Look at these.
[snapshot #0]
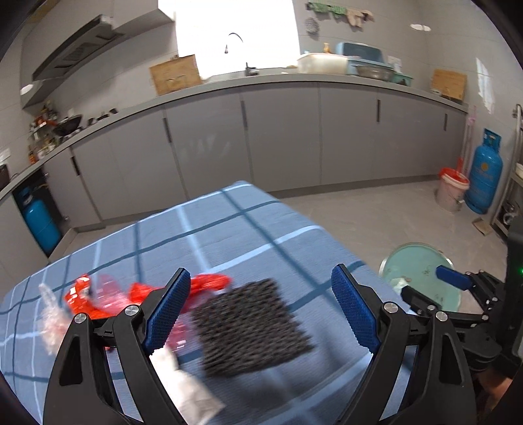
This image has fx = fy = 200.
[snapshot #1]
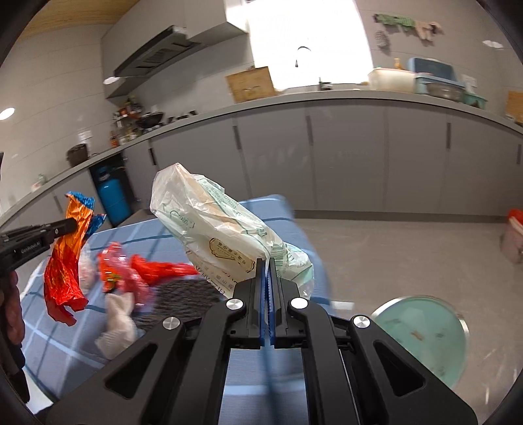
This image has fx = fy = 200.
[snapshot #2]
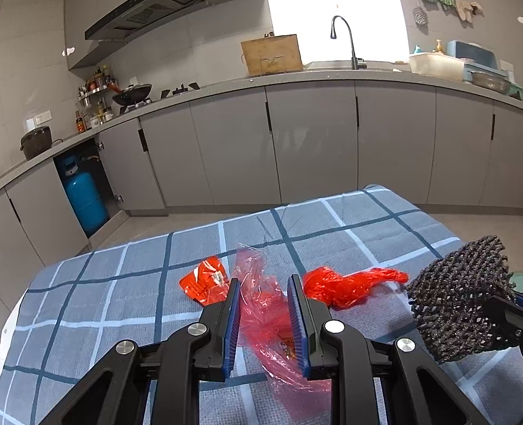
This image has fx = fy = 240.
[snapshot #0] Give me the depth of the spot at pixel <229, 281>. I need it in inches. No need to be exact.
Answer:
It's about 9 inches away.
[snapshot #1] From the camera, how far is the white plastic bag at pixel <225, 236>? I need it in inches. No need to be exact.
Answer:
Estimated at 5 inches.
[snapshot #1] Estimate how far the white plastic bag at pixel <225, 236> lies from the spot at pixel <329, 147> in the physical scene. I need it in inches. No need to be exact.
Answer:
The distance is about 40 inches.
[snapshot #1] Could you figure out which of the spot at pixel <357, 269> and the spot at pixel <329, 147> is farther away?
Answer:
The spot at pixel <329, 147>.
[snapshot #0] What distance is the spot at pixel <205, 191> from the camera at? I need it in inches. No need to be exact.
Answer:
About 48 inches.
